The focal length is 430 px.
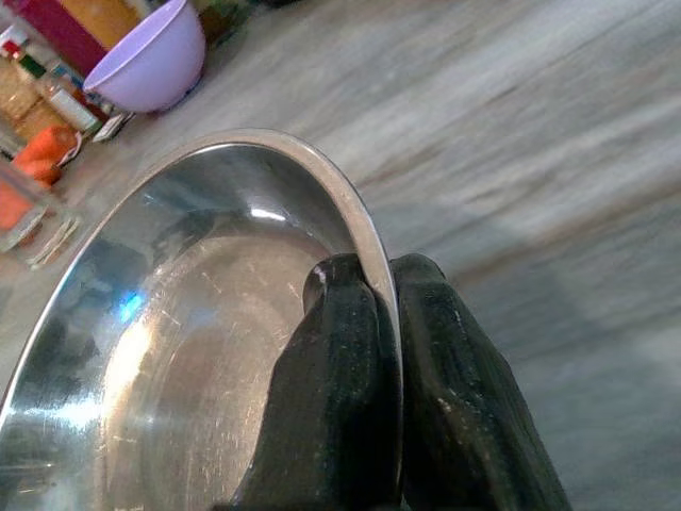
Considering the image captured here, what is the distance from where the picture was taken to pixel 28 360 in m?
0.159

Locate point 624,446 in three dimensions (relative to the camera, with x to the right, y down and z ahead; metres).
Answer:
(0.056, 0.039, 0.085)

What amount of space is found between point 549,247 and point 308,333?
0.080 meters

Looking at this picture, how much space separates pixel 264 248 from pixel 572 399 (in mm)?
103

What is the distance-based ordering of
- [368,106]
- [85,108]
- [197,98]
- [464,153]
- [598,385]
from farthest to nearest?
[85,108] > [197,98] > [368,106] > [464,153] > [598,385]

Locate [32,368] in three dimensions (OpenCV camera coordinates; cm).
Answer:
(-11.4, 4.4, 15.9)

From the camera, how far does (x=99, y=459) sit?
15.8 centimetres

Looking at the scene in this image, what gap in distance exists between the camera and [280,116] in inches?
10.09

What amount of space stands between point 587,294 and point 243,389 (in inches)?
4.04

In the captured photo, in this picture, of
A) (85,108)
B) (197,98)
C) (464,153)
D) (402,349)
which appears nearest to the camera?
(402,349)

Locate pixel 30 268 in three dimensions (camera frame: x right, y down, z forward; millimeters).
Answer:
(-248, 15, 344)

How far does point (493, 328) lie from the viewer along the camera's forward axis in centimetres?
11.3

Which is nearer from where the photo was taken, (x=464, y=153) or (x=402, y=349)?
(x=402, y=349)

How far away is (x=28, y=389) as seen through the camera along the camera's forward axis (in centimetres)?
15.8

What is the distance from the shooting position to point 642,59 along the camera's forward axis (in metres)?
0.138

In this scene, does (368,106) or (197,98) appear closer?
(368,106)

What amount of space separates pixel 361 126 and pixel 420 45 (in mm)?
57

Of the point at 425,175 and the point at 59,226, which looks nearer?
the point at 425,175

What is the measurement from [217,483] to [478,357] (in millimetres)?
103

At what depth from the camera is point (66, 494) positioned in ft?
0.494

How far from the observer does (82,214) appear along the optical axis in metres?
0.365

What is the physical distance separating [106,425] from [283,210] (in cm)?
10.7

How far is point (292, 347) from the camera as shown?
69 millimetres
